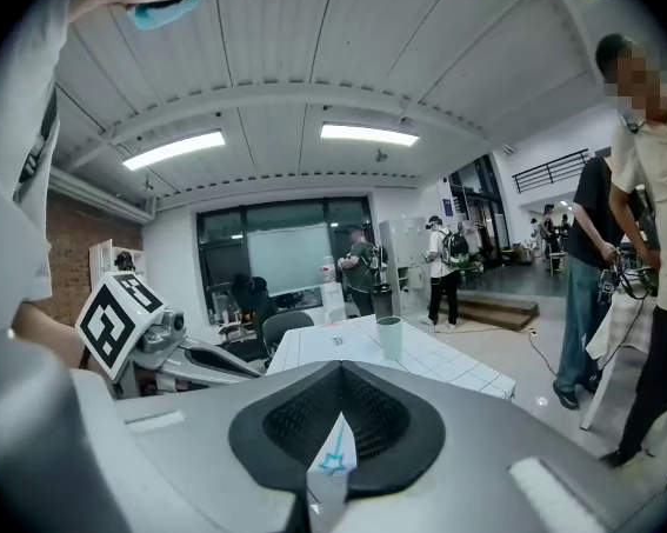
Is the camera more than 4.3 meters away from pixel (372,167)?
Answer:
No
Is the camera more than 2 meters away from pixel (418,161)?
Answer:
Yes
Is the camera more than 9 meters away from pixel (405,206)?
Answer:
No
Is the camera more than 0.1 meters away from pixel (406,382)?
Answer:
No
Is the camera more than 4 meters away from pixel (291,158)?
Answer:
No
